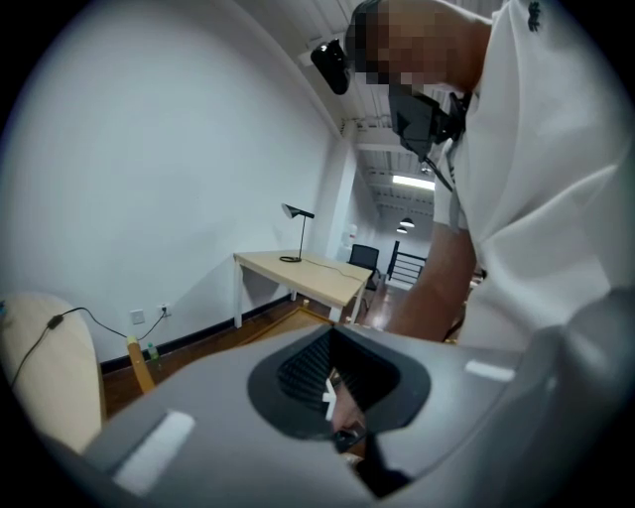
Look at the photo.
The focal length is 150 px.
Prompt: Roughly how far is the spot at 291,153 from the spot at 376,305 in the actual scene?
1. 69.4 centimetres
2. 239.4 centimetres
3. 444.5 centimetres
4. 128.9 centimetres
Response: 2

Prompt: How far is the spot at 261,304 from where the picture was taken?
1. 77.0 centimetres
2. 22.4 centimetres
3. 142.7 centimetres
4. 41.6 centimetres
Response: 3

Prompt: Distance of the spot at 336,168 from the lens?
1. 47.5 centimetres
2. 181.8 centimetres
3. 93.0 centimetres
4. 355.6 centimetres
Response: 2

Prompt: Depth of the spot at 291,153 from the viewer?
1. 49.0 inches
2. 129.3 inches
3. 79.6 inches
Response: 1

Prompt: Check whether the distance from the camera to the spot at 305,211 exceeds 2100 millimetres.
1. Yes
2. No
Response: 2

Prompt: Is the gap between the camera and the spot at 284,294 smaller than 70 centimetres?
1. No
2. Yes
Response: 1

